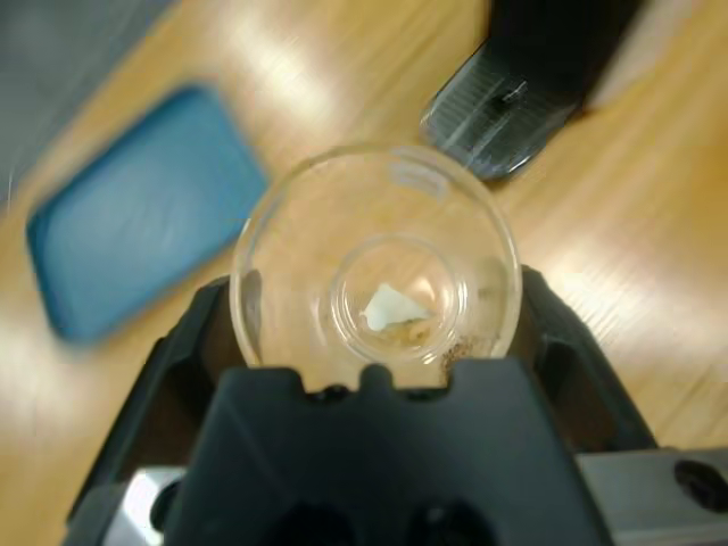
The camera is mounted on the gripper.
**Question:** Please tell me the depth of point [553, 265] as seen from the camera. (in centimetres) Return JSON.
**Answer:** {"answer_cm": 23.3}

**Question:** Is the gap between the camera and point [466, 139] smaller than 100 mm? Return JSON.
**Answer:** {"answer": false}

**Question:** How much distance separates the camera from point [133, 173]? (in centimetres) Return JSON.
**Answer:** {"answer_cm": 32.3}

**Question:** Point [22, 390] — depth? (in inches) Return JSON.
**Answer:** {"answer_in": 12.3}

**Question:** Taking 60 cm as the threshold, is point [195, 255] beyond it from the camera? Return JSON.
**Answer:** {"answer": false}

